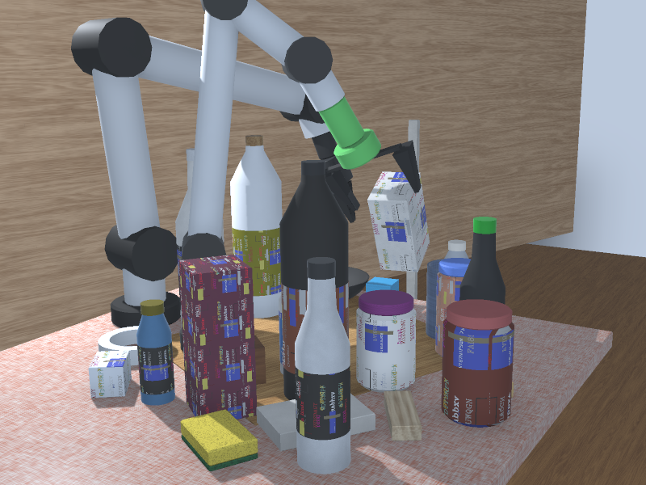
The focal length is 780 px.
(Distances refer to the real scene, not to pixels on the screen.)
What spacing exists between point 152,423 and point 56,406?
14.4 cm

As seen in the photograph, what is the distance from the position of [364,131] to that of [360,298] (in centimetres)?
27.5

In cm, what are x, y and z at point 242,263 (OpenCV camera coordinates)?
(-9.9, 2.5, 96.5)

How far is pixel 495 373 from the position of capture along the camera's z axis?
0.931m

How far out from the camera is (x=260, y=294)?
53.22 inches

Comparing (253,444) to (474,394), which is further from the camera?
(474,394)

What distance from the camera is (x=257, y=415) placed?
37.85 inches

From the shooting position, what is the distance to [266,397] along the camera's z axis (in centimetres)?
104.0

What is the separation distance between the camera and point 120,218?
129.7 cm

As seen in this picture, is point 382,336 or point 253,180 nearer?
point 382,336

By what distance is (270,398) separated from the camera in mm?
1037

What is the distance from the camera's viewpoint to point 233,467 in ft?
2.836

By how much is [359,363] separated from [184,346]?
0.774ft

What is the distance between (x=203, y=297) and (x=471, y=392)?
0.340 m

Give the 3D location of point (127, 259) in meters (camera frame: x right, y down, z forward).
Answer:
(-0.322, 0.027, 1.289)

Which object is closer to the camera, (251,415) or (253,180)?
(251,415)

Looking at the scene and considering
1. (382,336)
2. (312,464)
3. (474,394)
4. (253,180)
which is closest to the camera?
(312,464)

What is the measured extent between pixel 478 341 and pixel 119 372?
0.474 meters

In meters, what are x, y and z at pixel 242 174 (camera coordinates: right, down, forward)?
(-0.135, -0.115, 1.319)

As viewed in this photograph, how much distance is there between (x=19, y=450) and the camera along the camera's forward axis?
2.982 feet

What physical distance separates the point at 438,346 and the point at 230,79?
0.495m

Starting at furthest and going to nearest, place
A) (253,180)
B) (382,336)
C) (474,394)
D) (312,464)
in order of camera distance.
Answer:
1. (253,180)
2. (382,336)
3. (474,394)
4. (312,464)

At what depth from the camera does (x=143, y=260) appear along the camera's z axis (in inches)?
50.80
